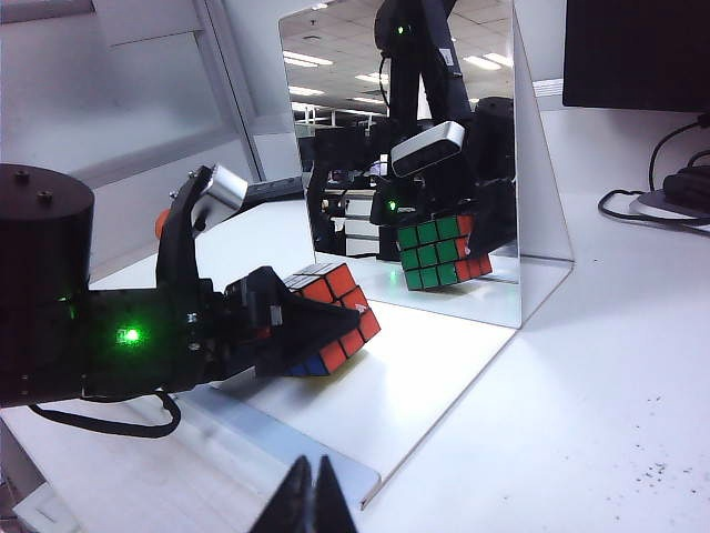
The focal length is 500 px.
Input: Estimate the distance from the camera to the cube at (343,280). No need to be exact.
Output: about 337 mm
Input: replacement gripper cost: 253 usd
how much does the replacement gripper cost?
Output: the replacement gripper costs 253 usd.
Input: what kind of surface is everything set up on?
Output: a white tabletop
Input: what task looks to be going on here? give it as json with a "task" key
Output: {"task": "a robot arm gripping a puzzle cube in front of a mirror"}
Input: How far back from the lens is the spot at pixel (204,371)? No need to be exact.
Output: about 279 mm
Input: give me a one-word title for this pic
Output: reflection
